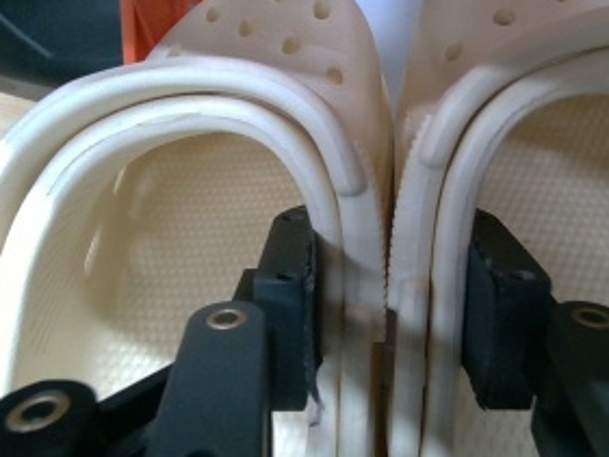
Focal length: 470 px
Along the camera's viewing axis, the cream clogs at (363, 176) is 8.8 centimeters out.
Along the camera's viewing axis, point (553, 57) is 7.4 centimeters out.
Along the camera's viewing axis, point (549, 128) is 15.8 centimeters out.
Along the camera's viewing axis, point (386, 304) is 9.3 centimeters out.
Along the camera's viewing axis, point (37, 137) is 9.8 centimeters out.
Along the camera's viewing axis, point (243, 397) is 5.6 centimeters out.
